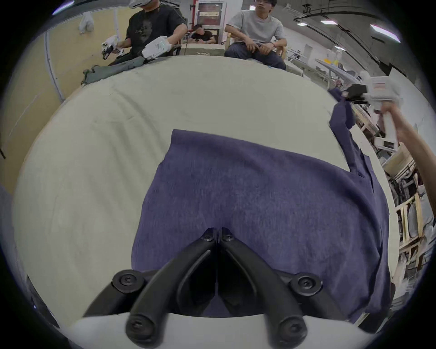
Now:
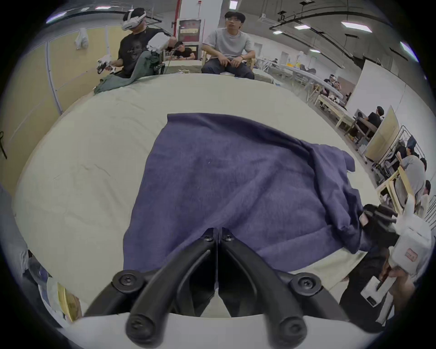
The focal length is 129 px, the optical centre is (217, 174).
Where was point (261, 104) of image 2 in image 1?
[312, 113]
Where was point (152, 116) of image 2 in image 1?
[145, 125]
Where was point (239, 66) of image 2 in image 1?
[269, 54]
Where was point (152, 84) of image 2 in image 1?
[162, 67]
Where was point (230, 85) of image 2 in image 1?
[265, 75]
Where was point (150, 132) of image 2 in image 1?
[137, 165]
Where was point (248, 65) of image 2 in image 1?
[278, 54]
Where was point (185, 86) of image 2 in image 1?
[205, 71]
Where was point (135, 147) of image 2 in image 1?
[110, 200]
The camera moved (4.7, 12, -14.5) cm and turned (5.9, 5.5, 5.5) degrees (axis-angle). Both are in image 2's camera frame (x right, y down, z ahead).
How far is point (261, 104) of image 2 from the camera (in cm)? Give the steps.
Match in image 1: (312, 113)
Lens distortion: too large to triangulate
Estimated depth ≈ 47.3 cm
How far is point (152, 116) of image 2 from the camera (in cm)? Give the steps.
Match in image 1: (145, 125)
Lens distortion: too large to triangulate
Estimated depth ≈ 32.9 cm
